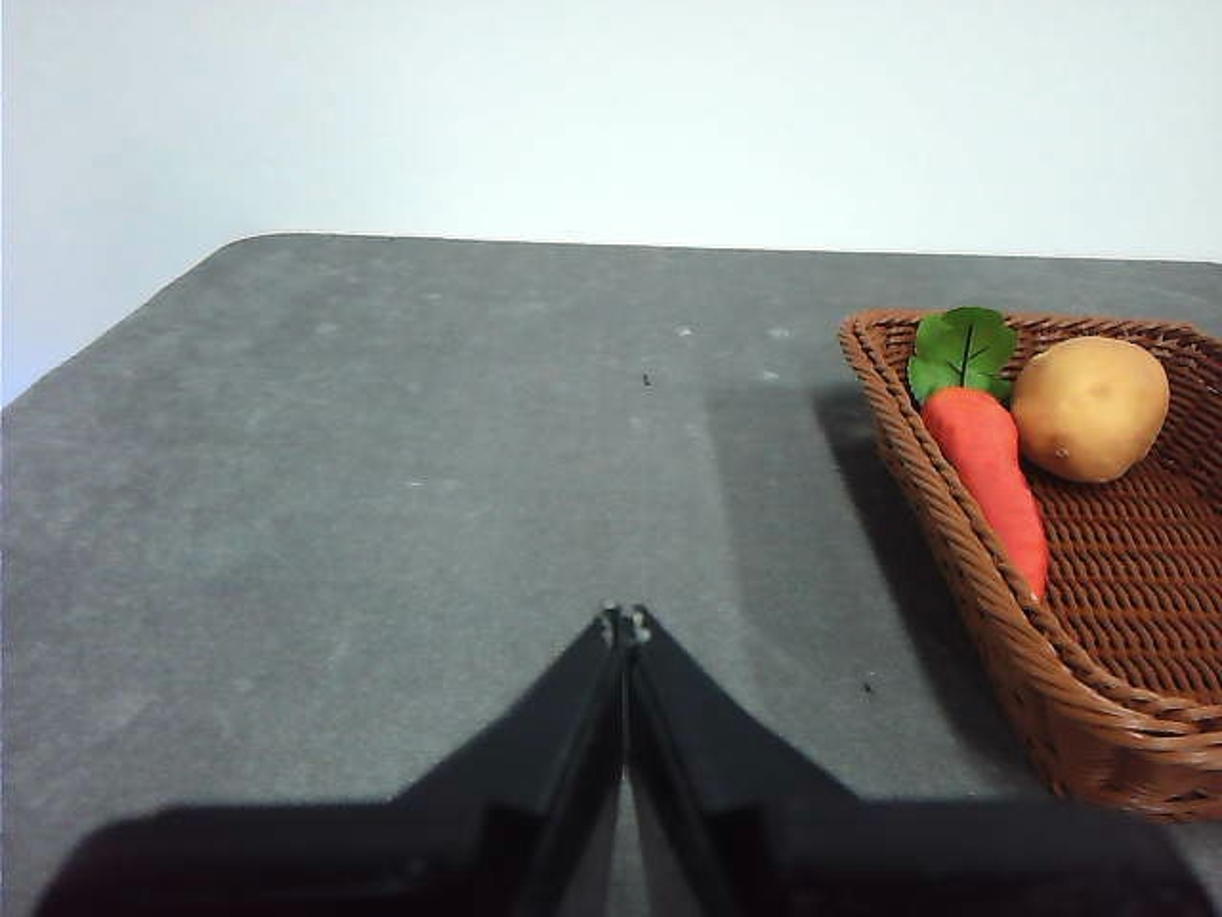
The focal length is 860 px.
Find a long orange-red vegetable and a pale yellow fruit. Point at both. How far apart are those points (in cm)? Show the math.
Long orange-red vegetable: at (974, 430), depth ≈ 38.2 cm
Pale yellow fruit: at (1093, 400), depth ≈ 38.1 cm
Offset in the image plane ≈ 5.2 cm
Depth offset = 38.2 - 38.1 = 0.1 cm
Straight-line distance = sqrt(offset in the image plane^2 + depth offset^2) = sqrt(5.2^2 + 0.1^2) = 5.2 cm
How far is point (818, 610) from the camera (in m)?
0.344
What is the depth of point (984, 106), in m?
0.709
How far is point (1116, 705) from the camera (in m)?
0.218
